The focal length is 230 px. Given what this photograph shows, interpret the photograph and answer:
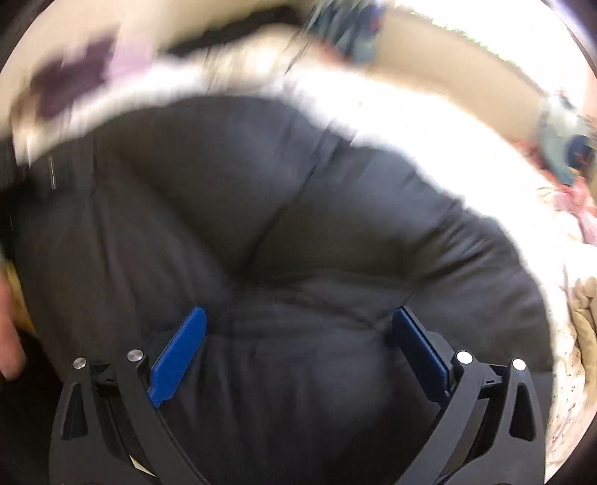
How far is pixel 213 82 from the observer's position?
1.816ft

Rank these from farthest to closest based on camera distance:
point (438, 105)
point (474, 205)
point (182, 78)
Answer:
point (438, 105) → point (182, 78) → point (474, 205)

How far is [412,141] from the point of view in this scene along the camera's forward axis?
0.471 metres

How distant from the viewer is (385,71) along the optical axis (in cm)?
75.3

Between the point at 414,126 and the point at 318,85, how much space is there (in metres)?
0.319

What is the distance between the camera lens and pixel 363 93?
0.590m

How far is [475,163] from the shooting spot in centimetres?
47.4

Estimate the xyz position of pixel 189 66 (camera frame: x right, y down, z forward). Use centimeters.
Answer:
(-36.5, -60.5, 54.4)

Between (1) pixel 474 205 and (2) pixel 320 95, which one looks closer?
(1) pixel 474 205

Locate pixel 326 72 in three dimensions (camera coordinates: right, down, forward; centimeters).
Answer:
(10.4, -59.9, 63.8)

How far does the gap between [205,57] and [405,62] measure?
82.1 cm

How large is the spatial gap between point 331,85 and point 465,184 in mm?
498

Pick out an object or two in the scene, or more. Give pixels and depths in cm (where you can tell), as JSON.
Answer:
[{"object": "jacket", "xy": [299, 224]}, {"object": "pale bedding", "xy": [429, 123], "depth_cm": 53.8}]

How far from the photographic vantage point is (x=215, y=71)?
1.843 feet

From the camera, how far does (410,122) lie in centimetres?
54.4

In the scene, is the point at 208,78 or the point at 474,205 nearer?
the point at 474,205

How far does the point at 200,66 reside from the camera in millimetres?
560

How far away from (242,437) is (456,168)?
23.46 inches
